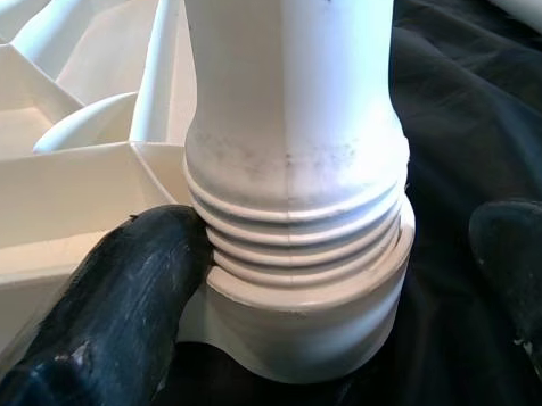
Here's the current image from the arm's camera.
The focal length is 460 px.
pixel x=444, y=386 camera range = 96 mm
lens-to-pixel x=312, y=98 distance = 69 mm
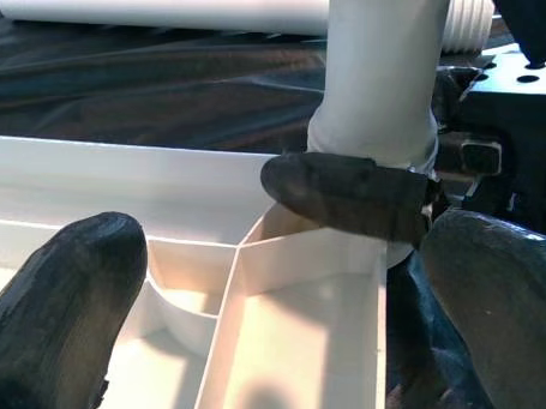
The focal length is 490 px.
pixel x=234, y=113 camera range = 311 mm
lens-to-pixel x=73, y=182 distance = 247 mm
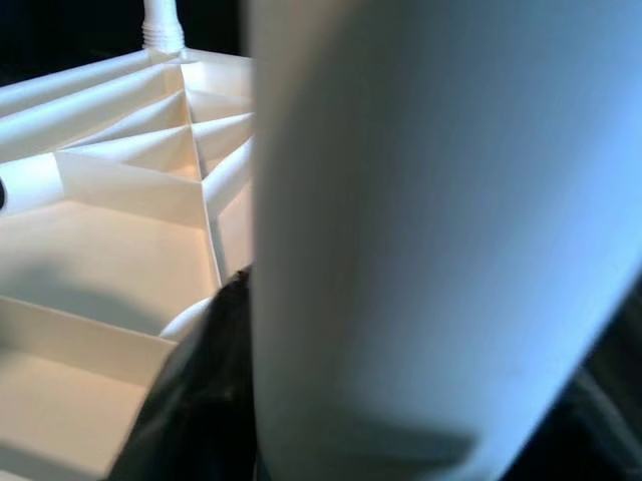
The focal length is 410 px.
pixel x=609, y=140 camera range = 45 mm
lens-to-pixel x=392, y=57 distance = 41 mm
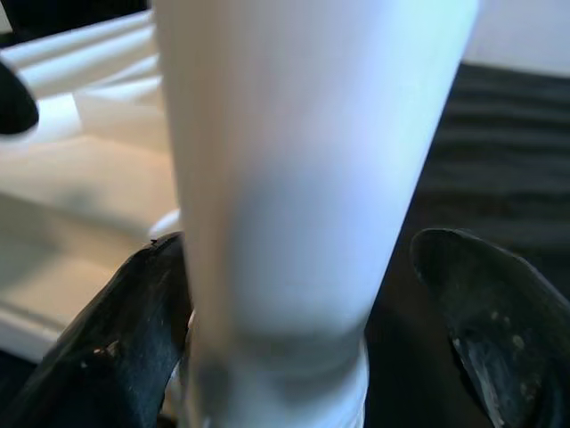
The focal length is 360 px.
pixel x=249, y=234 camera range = 58 mm
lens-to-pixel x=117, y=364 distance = 59 mm
